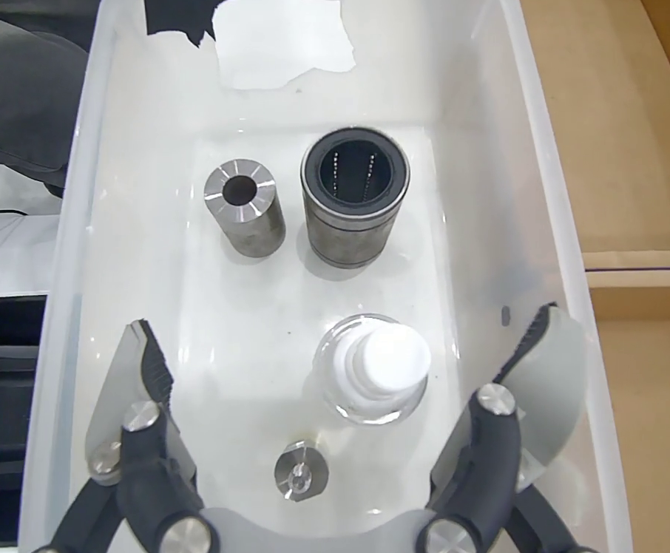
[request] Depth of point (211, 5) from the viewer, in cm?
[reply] 17.9
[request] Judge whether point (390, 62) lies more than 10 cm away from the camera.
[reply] yes
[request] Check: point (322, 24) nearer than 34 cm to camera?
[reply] yes
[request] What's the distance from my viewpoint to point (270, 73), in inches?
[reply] 8.6
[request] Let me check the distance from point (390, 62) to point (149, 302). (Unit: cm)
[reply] 20.0
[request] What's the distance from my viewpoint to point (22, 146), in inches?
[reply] 16.6
